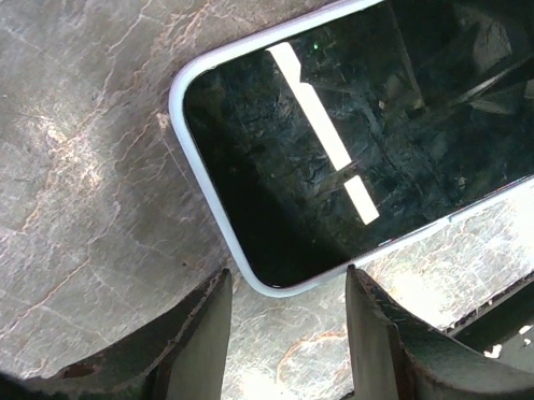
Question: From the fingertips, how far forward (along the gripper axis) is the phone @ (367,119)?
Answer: 0.028 m.

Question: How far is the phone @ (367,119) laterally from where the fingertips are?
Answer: Should be 0.023 m right.

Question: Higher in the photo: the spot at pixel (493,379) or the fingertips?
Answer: In the photo, the fingertips appear higher than the spot at pixel (493,379).

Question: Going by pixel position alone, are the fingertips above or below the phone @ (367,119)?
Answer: In the picture, the fingertips are below the phone @ (367,119).

